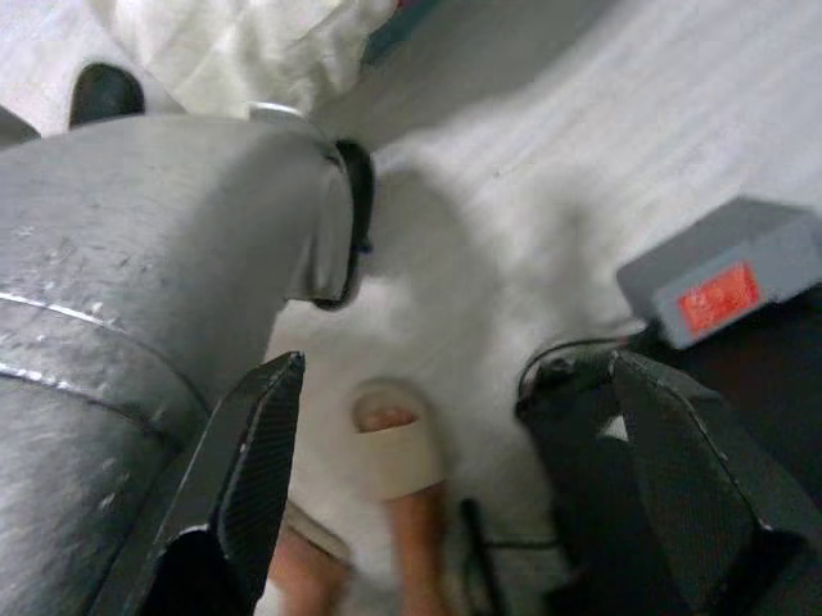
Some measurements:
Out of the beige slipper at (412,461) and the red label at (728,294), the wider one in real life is the beige slipper.
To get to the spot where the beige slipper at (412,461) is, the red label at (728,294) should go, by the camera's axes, 288 millimeters left, 202 millimeters down and 165 millimeters forward.
